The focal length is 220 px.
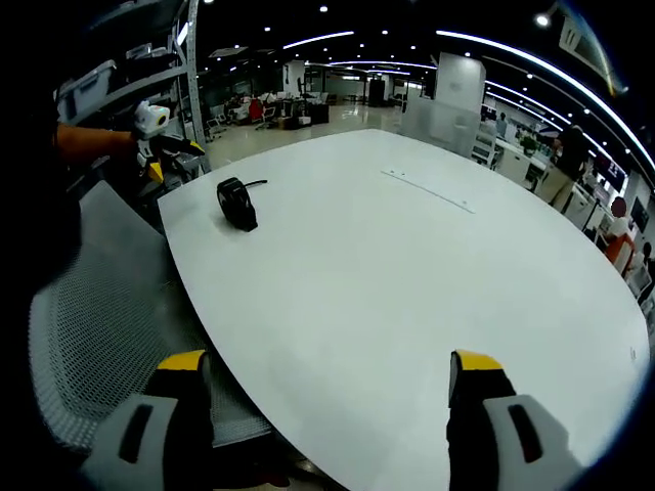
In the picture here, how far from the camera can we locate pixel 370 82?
4.964 metres

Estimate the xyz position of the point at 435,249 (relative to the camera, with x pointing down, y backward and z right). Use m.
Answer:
(-0.006, -0.362, 0.189)

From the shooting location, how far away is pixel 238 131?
4438mm

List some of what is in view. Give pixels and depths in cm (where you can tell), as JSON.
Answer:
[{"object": "tape measure", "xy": [238, 202], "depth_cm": 35.9}, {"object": "grey mesh chair seat", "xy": [102, 308]}]

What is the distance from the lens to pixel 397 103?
17.454 feet

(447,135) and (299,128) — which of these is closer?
(447,135)

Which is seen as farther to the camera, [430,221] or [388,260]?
[430,221]

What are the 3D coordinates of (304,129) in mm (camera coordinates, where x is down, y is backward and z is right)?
(-2726, -4222, -606)

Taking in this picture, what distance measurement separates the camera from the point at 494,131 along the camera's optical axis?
1.905 metres

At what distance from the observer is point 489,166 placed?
7.114 feet

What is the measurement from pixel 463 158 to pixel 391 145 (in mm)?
393

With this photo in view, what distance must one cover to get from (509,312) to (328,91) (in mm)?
6789

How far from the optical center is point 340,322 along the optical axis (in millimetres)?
259

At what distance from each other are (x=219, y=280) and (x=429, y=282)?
0.322 m

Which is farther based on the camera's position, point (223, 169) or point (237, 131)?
point (237, 131)

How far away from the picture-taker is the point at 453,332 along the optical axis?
24.3 centimetres

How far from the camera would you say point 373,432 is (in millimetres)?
161

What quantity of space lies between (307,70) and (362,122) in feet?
8.232
